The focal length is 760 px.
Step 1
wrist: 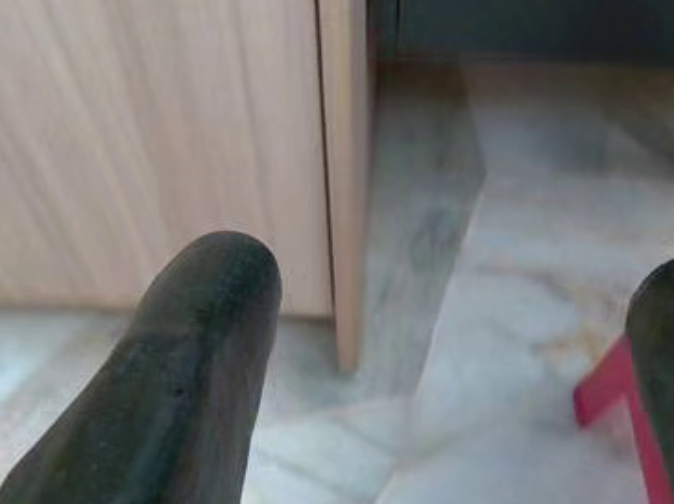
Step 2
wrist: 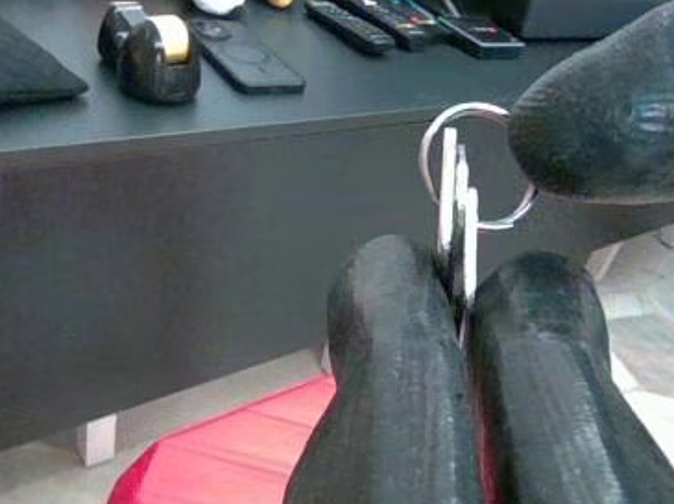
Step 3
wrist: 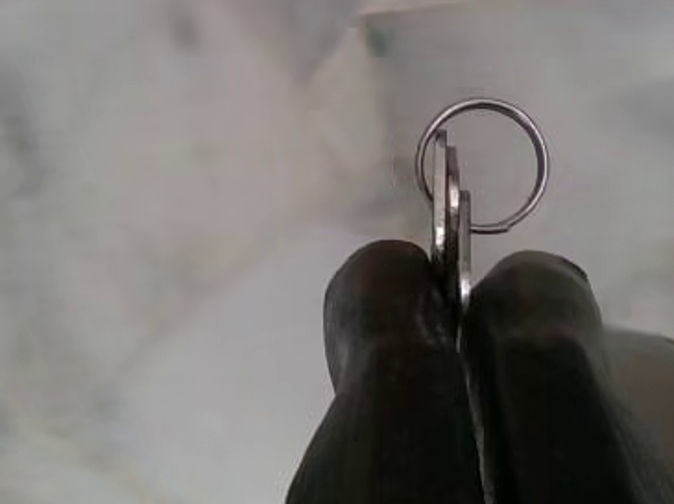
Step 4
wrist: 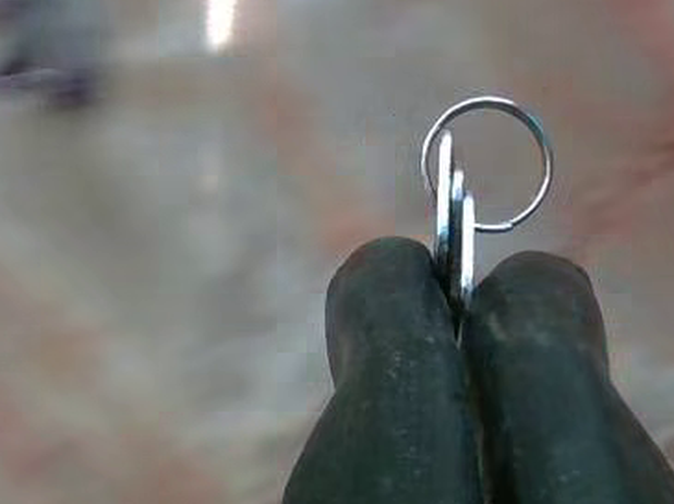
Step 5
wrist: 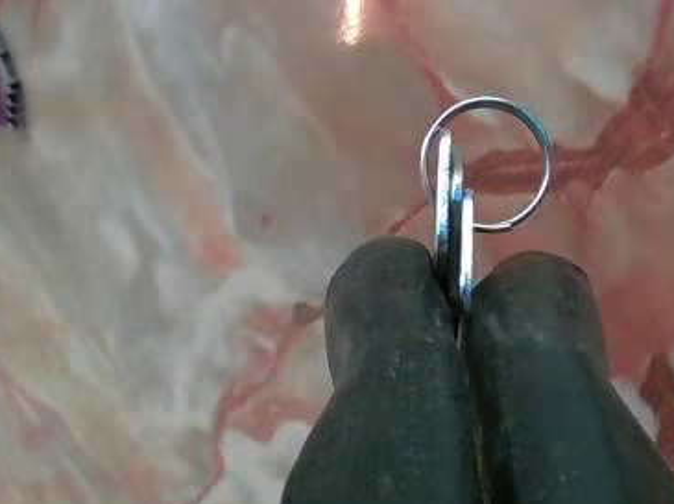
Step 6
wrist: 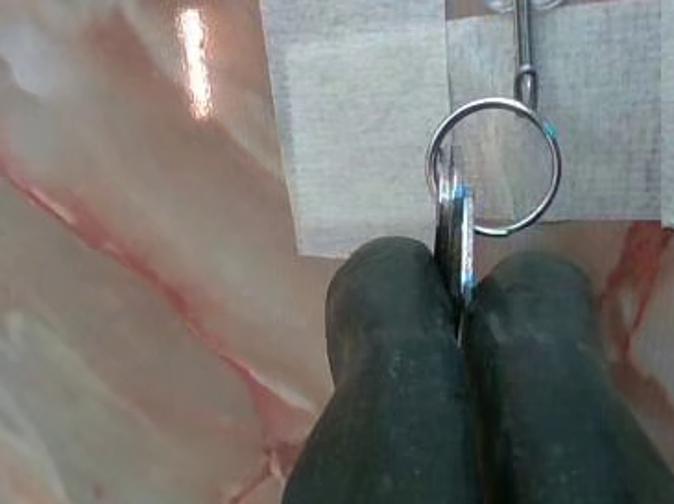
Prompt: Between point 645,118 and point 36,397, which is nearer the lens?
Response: point 645,118

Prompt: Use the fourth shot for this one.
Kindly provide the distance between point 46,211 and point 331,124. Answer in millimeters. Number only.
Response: 144

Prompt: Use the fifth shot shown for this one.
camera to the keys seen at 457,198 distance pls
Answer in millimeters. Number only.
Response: 107

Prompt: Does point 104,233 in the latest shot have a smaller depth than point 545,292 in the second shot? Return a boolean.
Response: False

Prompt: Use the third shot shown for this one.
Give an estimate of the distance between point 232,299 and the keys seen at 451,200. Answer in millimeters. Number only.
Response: 567

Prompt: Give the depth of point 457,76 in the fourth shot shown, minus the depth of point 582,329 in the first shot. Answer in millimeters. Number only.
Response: -479

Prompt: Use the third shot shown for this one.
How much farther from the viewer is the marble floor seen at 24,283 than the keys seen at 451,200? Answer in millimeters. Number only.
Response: 593

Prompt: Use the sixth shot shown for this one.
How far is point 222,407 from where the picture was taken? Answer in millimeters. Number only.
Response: 169

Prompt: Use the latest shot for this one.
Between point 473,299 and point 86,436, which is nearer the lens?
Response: point 473,299

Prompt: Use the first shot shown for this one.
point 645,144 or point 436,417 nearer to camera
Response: point 436,417

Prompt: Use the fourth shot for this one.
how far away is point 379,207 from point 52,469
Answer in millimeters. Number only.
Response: 256

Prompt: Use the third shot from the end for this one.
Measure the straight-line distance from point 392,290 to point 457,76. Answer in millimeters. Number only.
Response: 133

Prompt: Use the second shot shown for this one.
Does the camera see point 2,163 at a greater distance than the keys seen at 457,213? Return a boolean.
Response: True

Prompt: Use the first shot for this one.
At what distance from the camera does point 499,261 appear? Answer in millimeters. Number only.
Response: 740

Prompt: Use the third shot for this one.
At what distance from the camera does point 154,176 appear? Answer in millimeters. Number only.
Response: 667

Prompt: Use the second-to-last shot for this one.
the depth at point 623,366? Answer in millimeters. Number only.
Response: 161

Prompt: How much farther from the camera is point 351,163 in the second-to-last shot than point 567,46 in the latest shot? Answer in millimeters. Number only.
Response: 90

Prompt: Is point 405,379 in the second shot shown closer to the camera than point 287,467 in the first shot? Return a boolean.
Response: True

